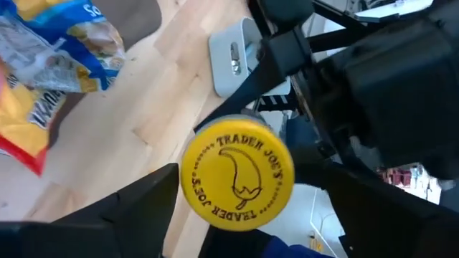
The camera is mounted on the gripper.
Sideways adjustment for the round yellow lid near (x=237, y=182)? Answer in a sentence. In the left-right direction, the round yellow lid near (x=237, y=182) is displaced from the claw by 0.3 in left.
